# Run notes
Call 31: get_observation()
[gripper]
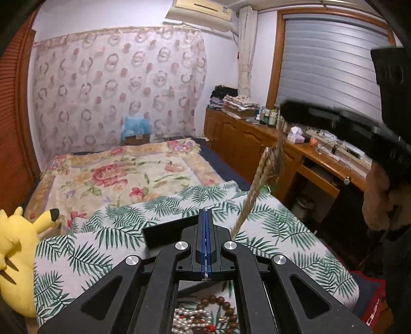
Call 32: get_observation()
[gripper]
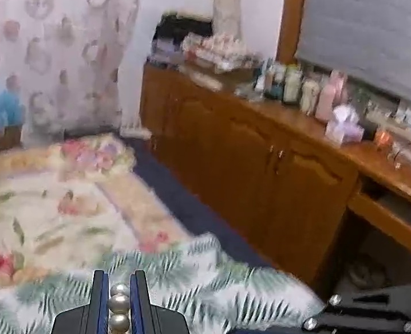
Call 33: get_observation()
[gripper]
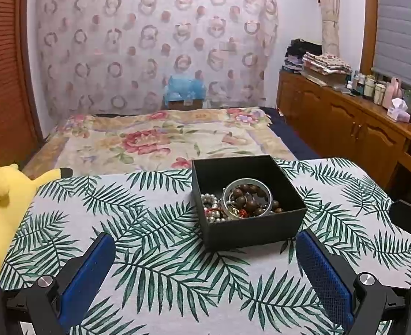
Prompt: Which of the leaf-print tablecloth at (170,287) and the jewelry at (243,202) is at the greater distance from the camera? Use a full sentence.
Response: Of the leaf-print tablecloth at (170,287) and the jewelry at (243,202), the more remote from the camera is the jewelry.

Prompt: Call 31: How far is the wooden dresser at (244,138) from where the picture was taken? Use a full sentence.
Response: The depth of the wooden dresser at (244,138) is 64.3 inches.

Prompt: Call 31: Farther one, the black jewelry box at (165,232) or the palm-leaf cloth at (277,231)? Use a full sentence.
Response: Between the black jewelry box at (165,232) and the palm-leaf cloth at (277,231), the object deeper in the scene is the palm-leaf cloth.

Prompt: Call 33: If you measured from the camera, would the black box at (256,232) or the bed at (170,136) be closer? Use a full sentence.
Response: The nearer to the camera, of the black box at (256,232) and the bed at (170,136), is the black box.

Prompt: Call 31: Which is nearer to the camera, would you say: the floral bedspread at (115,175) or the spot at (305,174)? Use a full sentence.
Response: Looking at the floral bedspread at (115,175) and the spot at (305,174), the camera sits closer to the floral bedspread at (115,175).

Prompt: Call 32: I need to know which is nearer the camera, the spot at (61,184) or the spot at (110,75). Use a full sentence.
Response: In the depth comparison of the spot at (61,184) and the spot at (110,75), the closer one is the spot at (61,184).

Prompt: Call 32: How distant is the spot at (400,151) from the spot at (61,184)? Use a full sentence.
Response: Going straight from the spot at (61,184) to the spot at (400,151) covers 54.7 inches.

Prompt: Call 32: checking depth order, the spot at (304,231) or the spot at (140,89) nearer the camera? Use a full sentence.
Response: Depth-wise, of the spot at (304,231) and the spot at (140,89), the nearer is the spot at (304,231).

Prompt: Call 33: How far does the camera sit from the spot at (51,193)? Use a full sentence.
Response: The picture puts the spot at (51,193) at a depth of 13.3 inches.

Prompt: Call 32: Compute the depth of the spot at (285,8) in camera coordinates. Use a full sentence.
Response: The spot at (285,8) lies at roughly 71.5 inches from the camera.

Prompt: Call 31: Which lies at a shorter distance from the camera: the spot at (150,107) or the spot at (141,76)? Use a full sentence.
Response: For the spot at (150,107) versus the spot at (141,76), closer to the camera is the spot at (141,76).

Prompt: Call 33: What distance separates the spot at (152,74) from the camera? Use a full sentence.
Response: The spot at (152,74) lies at roughly 75.5 inches from the camera.

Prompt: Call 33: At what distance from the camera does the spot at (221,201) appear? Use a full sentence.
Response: The picture puts the spot at (221,201) at a depth of 12.1 inches.

